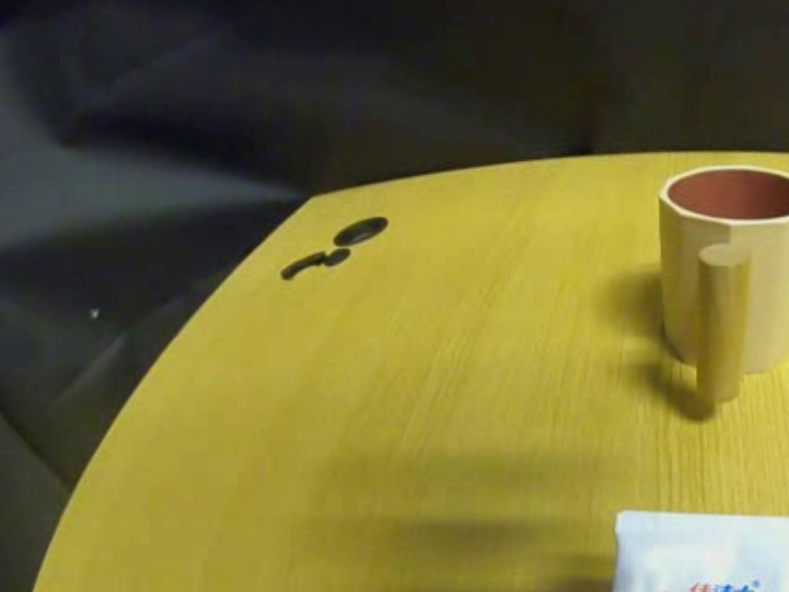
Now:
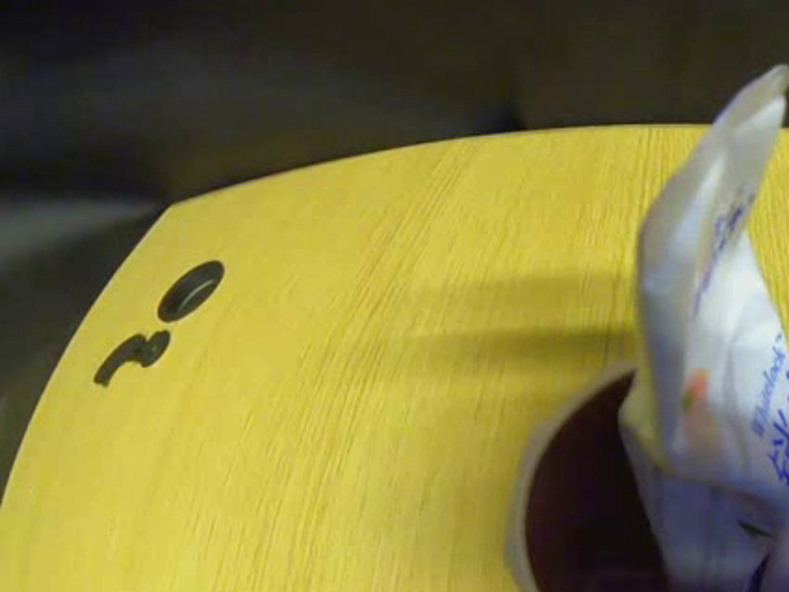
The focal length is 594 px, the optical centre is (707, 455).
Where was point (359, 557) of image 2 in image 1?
[520, 323]
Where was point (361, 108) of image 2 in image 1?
[491, 130]
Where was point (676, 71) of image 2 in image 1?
[693, 110]
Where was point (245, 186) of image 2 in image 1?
[386, 182]
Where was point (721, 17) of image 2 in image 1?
[718, 82]
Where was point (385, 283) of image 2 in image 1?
[522, 220]
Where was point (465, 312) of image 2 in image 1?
[579, 230]
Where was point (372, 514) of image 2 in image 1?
[529, 306]
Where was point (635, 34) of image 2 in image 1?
[670, 92]
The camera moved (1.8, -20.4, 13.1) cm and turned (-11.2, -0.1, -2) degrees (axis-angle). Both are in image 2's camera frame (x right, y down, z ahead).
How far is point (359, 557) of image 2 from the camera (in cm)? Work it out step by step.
Same point in image 1: (520, 323)
Lens distortion: too large to triangulate
Depth by eye ≈ 18.9 cm
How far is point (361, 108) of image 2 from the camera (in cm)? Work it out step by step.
Same point in image 1: (491, 130)
Lens distortion: too large to triangulate
Depth by eye ≈ 25.6 cm
